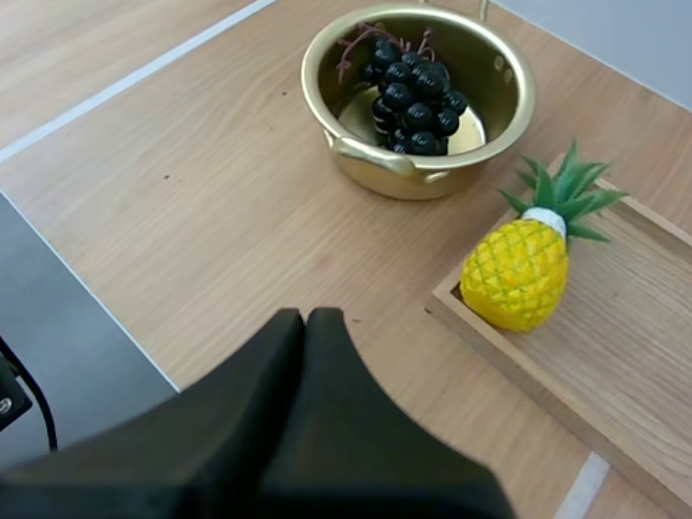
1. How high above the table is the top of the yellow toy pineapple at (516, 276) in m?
0.070 metres
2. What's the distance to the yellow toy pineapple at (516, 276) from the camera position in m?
0.310 metres
